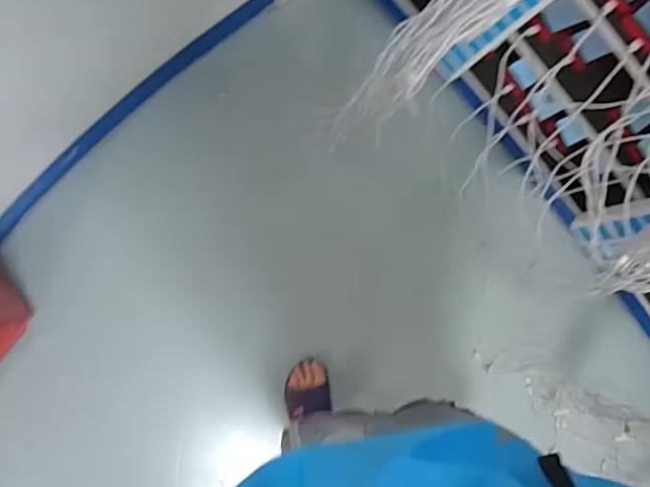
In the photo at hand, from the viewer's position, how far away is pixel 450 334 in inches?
52.20

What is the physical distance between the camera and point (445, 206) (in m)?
1.269

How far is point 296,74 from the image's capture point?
1290mm

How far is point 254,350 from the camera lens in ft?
4.202

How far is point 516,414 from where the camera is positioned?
135.8 centimetres
